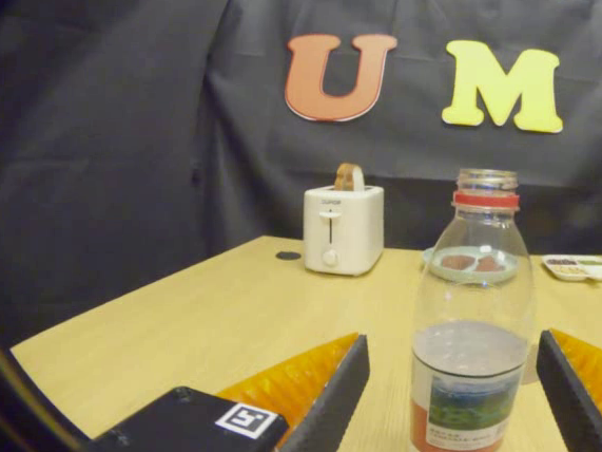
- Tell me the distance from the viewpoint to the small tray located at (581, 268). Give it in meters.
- I'd estimate 0.506 m.
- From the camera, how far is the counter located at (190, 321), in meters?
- About 0.448 m from the camera.
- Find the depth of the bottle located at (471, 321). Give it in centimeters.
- About 12.7 cm.
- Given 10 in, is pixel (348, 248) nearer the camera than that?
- no
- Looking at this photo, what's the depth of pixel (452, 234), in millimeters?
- Roughly 141 mm from the viewpoint.
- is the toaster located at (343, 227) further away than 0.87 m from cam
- no
